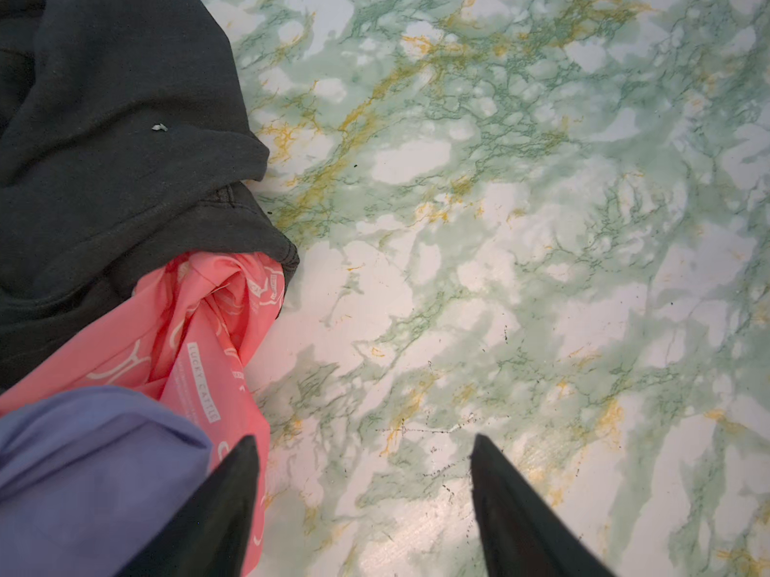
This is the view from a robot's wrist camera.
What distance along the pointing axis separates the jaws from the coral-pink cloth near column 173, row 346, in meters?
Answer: The coral-pink cloth near column 173, row 346 is 0.067 m ahead.
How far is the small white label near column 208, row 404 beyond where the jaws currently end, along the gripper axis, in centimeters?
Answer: About 5.2 cm.
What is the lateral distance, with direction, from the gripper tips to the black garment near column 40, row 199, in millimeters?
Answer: From here, 160 mm left.
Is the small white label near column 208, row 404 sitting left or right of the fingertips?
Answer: Looks like left.
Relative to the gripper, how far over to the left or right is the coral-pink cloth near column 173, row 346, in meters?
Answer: Best guess: 0.092 m left.
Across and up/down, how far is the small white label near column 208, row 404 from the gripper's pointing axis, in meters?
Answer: It's 0.073 m left and 0.038 m down.
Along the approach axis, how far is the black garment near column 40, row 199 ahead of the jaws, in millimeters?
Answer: 101 mm forward.
